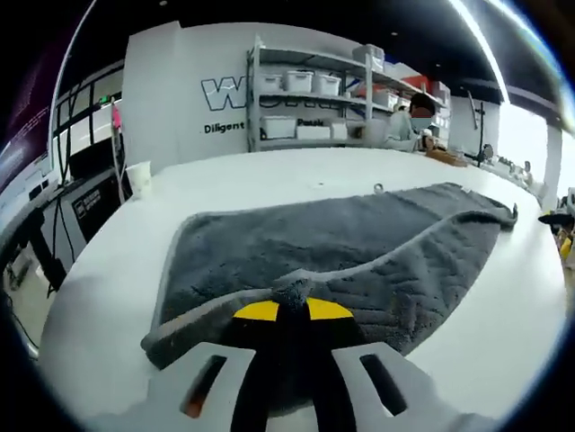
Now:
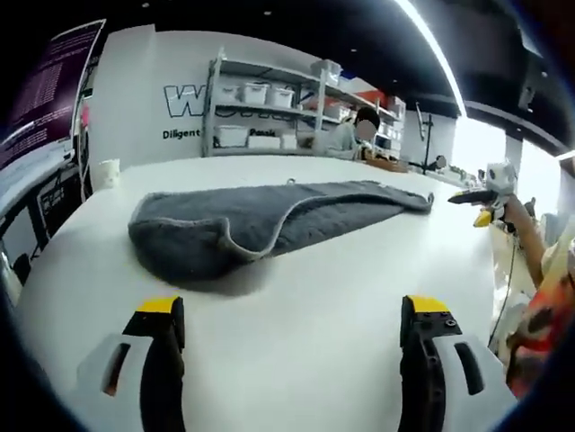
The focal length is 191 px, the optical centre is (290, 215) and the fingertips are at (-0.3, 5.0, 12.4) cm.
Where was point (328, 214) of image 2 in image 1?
[456, 249]
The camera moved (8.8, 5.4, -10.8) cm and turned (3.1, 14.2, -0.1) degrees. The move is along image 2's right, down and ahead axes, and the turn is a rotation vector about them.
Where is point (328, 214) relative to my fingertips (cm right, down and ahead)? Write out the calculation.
Same point in image 1: (456, 249)
Lens distortion: too large to triangulate
Estimated depth ≈ 30.0 cm
Right of the camera = (x − centre x) × depth / focal length = (328 − 290) × 30.0 / 191 = 6.0 cm
Down from the camera = (y − centre y) × depth / focal length = (214 − 215) × 30.0 / 191 = -0.2 cm
From the fingertips = (right, down, depth) − fingertips = (6.0, -0.2, 30.0) − (-0.3, 5.0, 12.4) = (6.3, -5.2, 17.6) cm
Would the fingertips close on that exact spot? no
